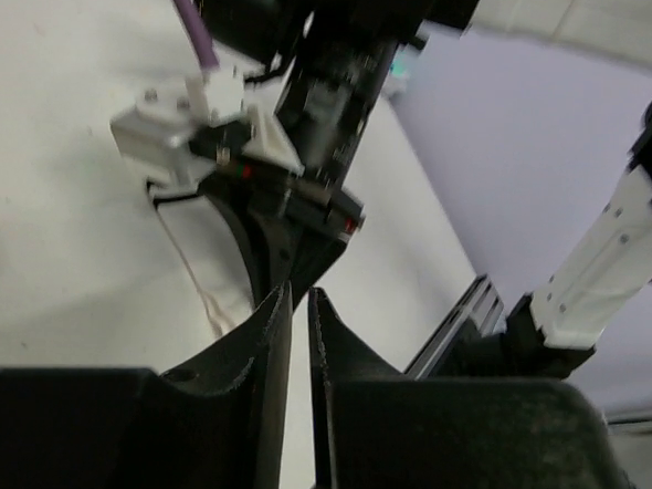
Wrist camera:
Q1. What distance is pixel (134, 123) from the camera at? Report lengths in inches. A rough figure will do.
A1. 7 inches

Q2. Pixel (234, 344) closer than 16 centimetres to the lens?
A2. yep

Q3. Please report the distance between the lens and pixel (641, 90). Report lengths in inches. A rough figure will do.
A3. 25 inches

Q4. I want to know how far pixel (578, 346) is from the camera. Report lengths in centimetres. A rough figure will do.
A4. 45 centimetres

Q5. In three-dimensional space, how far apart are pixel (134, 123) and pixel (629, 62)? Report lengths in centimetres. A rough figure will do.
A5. 26 centimetres

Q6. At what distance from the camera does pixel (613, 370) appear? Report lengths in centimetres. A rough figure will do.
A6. 73 centimetres

